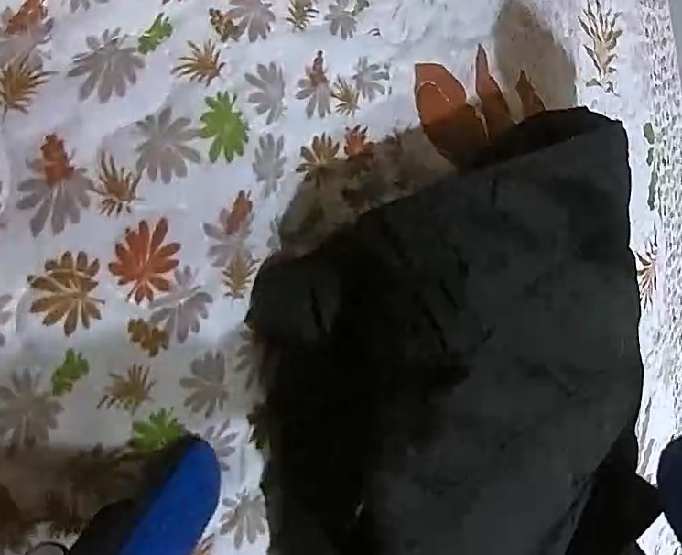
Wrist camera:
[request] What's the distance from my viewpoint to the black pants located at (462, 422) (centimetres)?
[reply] Roughly 12.8 centimetres.
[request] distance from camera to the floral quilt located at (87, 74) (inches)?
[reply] Roughly 3.5 inches.
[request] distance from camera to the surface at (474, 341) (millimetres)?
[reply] 127 millimetres, roughly.
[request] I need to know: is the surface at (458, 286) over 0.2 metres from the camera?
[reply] No.
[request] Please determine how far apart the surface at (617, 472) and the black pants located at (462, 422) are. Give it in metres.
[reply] approx 0.121 metres
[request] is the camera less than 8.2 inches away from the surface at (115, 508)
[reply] Yes.
